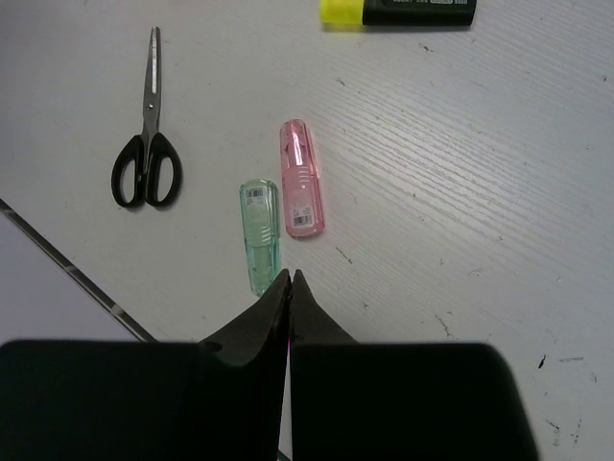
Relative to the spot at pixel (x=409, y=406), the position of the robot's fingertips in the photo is higher.
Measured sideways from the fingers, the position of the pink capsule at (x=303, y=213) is 0.3 cm to the right.
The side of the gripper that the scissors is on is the left.
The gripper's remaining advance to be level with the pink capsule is 9.5 cm.
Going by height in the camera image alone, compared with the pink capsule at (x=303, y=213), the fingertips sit lower.
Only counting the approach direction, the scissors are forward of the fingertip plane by 17.1 cm.
